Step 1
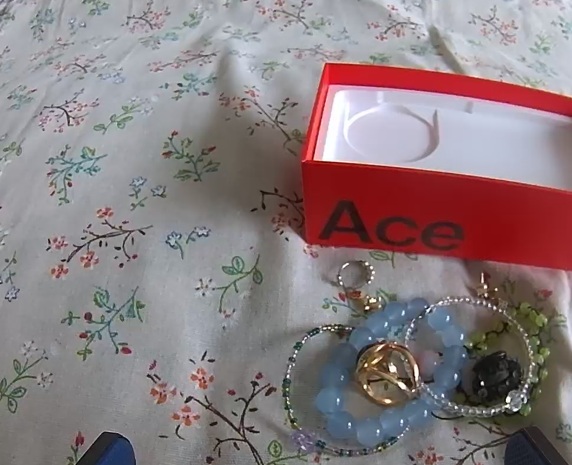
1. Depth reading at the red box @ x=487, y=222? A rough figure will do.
0.19 m, roughly.
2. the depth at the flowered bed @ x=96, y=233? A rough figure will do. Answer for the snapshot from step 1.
The flowered bed @ x=96, y=233 sits about 0.23 m away.
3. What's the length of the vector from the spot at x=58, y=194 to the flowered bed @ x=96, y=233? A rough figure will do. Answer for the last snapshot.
It's about 0.05 m.
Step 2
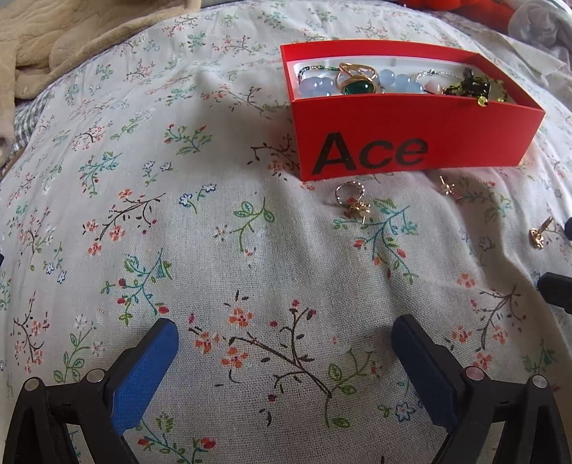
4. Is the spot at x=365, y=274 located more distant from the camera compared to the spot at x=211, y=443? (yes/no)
yes
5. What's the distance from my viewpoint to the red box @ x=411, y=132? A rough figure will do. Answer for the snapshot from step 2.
The camera is 0.13 m from the red box @ x=411, y=132.
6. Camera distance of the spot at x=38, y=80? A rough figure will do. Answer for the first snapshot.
Maybe 0.37 m.
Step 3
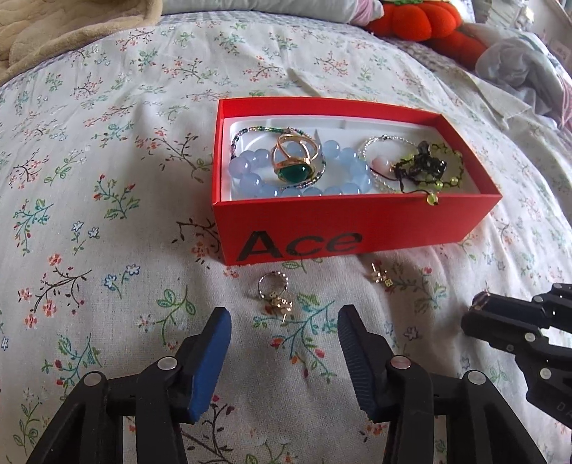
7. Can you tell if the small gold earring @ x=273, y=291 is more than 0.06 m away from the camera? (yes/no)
yes
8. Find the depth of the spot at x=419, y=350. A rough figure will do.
0.14 m or so.
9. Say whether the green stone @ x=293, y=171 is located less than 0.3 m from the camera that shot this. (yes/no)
yes
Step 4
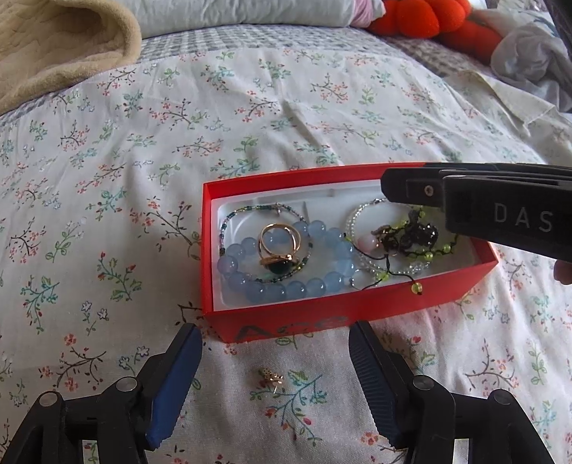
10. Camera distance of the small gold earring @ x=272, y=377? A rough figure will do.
Close to 0.16 m.
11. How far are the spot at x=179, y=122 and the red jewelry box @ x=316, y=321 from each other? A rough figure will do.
Looks like 0.31 m.
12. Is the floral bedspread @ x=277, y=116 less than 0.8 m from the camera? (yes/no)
yes
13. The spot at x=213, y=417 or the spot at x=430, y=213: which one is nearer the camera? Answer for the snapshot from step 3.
The spot at x=213, y=417 is nearer.
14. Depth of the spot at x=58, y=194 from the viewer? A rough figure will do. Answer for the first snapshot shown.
I'd estimate 0.26 m.
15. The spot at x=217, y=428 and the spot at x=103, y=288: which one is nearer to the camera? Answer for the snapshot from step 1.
I'd say the spot at x=217, y=428.
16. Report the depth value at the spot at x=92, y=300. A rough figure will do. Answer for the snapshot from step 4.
Approximately 0.18 m.
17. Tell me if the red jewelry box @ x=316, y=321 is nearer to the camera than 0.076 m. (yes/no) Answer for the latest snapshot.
no
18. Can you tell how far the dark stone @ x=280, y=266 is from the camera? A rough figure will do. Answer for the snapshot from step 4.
I'd estimate 0.16 m.
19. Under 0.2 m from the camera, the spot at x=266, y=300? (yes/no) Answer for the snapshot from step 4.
yes
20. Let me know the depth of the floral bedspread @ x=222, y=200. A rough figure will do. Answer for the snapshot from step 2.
Maybe 0.15 m.
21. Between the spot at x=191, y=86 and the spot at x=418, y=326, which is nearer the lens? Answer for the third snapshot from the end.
The closer one is the spot at x=418, y=326.
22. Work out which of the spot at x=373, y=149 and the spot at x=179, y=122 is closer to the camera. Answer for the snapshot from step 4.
The spot at x=373, y=149 is closer.
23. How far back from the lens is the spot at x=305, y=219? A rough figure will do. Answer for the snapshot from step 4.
That's 0.19 m.
